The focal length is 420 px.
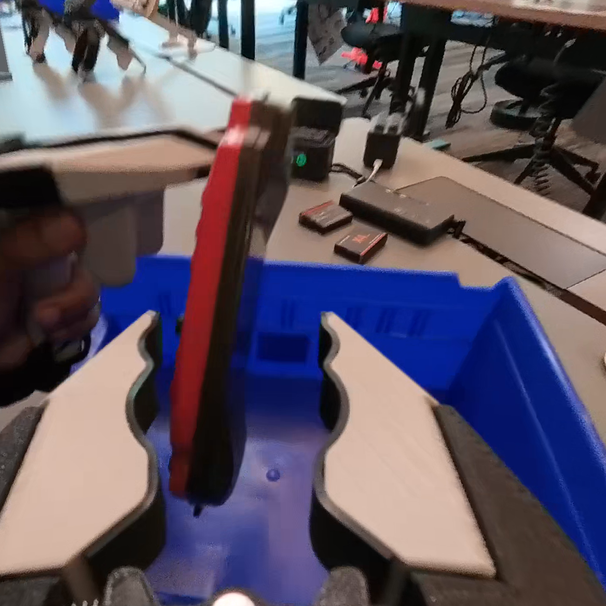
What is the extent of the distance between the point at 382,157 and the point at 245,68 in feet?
1.944

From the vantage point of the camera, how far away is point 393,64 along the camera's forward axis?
3582 mm

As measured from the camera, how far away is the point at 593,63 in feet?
5.214

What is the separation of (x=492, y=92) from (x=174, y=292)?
4059mm

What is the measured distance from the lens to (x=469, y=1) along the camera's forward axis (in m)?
1.792

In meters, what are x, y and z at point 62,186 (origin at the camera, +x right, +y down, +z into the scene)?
(-0.092, -0.043, 0.154)

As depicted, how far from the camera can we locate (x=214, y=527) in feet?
0.785

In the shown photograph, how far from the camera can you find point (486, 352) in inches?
11.81

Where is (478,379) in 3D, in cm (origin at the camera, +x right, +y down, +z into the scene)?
(11.8, 5.6, 30.3)

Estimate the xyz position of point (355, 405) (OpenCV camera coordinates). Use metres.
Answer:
(0.011, 0.024, 0.094)

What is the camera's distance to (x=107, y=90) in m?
0.903

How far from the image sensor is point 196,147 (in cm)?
16.7

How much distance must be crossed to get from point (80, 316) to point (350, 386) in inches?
6.84

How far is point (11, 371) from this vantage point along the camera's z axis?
0.715 feet

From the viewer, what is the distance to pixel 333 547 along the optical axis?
0.071 meters
